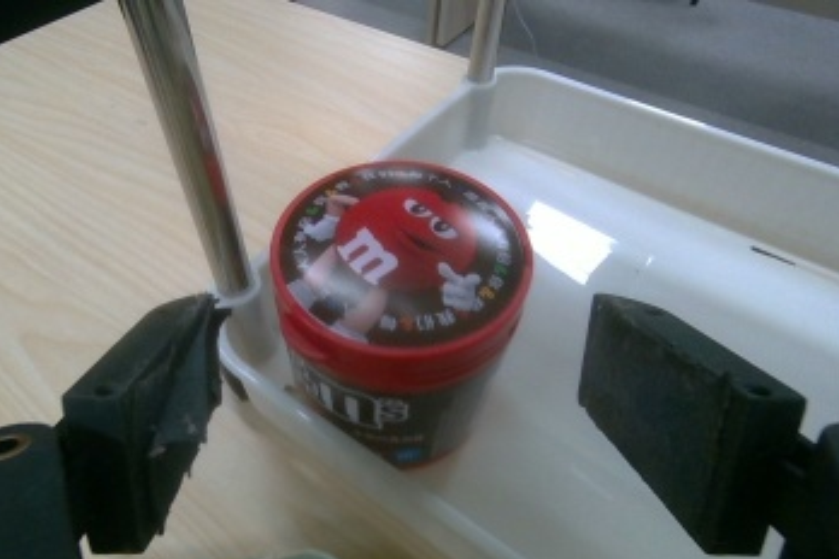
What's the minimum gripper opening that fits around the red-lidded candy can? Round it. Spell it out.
Six centimetres.
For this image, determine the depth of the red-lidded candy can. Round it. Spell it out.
Twelve centimetres.
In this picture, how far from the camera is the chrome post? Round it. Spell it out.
Twelve centimetres.
